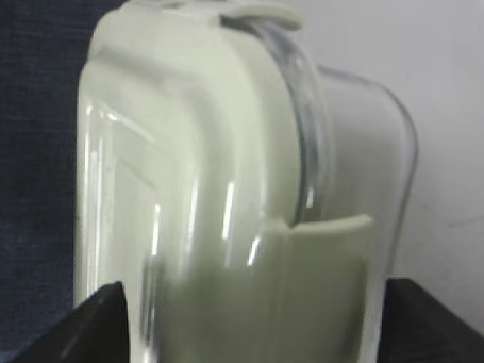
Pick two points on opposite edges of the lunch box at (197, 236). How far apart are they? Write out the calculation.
True span ≈ 9.6 cm
Edge pixels: (76, 235), (397, 240)
Span in pixels = √((397 − 76)² + (240 − 235)²) = 321 px
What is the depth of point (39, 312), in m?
0.212
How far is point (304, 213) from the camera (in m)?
0.096
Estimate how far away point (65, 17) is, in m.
0.175
